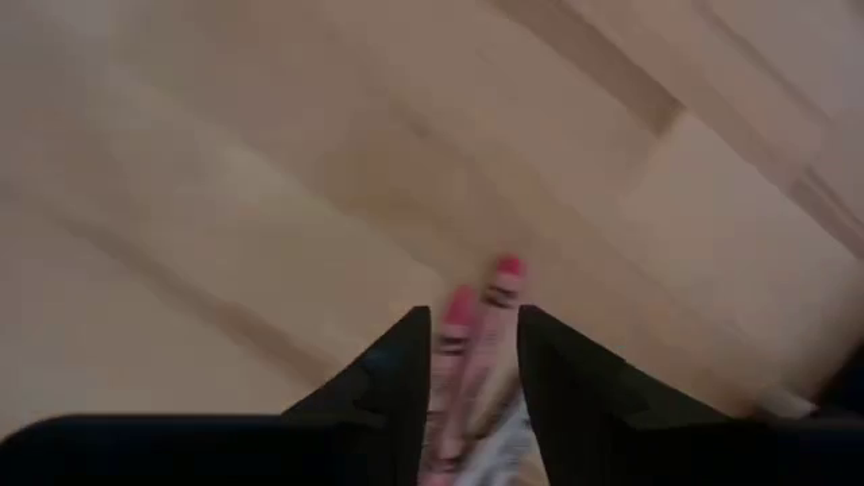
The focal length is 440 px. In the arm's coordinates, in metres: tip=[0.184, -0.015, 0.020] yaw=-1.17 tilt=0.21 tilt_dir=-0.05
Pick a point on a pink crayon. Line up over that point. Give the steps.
Pink crayon: pixel (500, 301)
Where the gripper would land: (459, 285)
Error right in the image ≈ 0.013 m
Error up in the image ≈ -0.005 m
Image right, in the arm's axes = (cos(yaw), sin(yaw)) = (cos(-1.17), sin(-1.17)) = (0.390, -0.921)
Image up, in the arm's axes = (-sin(yaw), cos(yaw)) = (0.921, 0.390)
Move = error right · image right + error up · image up = 0.013 · (0.390, -0.921) + (-0.005) · (0.921, 0.390) = (0.000, -0.014) m
Target = tip + move = (0.184, -0.015) + (0.000, -0.014) = (0.184, -0.029) m
Length of the move = √(0.000² + (-0.014)²) = 0.014 m
Lined up before moving (within 0.02 m)? 0.014 < 0.02, so yes
